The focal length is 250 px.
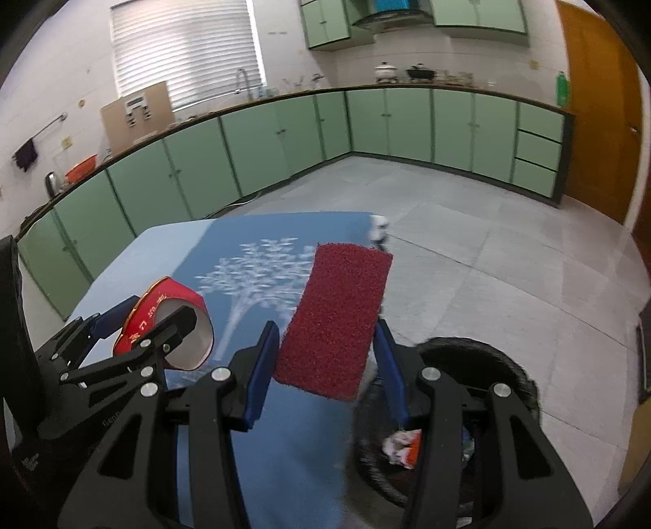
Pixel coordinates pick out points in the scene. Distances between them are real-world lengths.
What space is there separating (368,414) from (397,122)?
7.405ft

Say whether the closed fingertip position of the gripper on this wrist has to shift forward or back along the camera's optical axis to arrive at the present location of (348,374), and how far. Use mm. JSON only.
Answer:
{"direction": "back", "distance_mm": 25}

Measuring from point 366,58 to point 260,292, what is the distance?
3009 millimetres

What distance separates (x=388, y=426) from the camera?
452mm

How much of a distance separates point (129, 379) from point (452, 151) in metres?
2.225

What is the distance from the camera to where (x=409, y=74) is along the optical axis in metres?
1.671

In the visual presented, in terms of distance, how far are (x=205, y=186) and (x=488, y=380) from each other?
185.7 cm

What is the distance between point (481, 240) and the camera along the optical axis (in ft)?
3.633

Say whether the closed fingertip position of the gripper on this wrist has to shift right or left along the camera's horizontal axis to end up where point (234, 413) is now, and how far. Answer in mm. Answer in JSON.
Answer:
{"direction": "left", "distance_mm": 29}

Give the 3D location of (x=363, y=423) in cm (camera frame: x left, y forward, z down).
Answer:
(-5.8, 33.9, 25.0)

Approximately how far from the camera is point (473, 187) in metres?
1.595

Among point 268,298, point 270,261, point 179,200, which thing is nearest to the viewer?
point 268,298

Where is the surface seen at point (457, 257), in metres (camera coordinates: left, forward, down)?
(-0.604, 1.044, -0.041)

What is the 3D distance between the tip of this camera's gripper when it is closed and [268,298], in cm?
18.3

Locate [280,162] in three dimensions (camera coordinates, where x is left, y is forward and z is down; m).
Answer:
(0.385, 1.921, -0.860)

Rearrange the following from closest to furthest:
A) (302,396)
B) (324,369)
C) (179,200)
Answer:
(324,369) < (302,396) < (179,200)

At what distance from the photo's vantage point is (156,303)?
0.551ft

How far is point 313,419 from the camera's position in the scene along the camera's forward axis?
0.181 m

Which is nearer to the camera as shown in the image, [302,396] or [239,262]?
[302,396]

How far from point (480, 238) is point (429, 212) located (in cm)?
36.3

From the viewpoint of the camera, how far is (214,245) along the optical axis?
0.416 metres

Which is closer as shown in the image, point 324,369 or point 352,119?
point 324,369

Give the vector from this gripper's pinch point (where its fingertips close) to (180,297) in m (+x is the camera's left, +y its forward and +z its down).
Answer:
(0.115, 0.042, -0.013)

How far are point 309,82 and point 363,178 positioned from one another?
148.1cm

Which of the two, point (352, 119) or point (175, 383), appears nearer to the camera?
point (175, 383)

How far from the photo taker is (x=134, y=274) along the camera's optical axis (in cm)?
39.4

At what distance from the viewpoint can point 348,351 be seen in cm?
10.9
